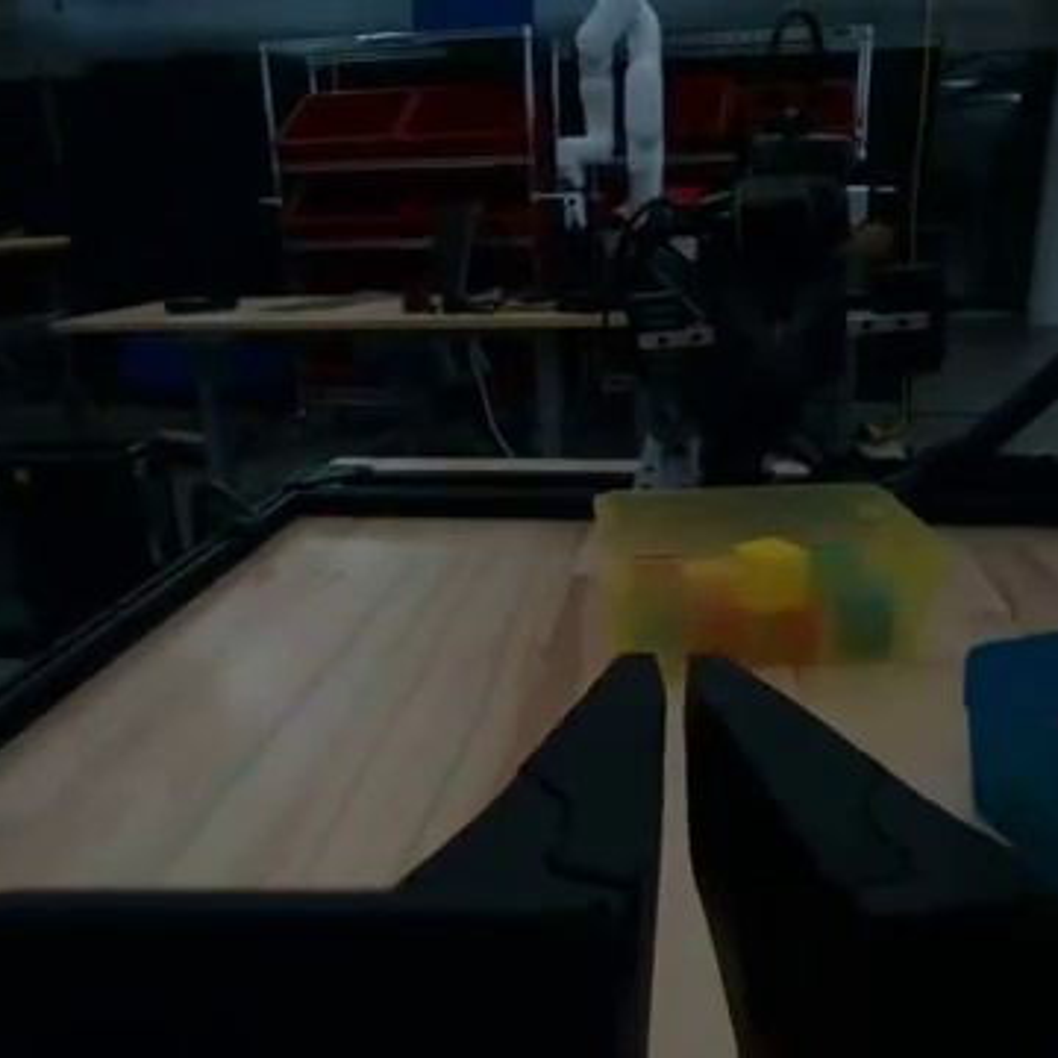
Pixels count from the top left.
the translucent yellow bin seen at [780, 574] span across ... 7.2in
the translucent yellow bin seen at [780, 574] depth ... 20.2in
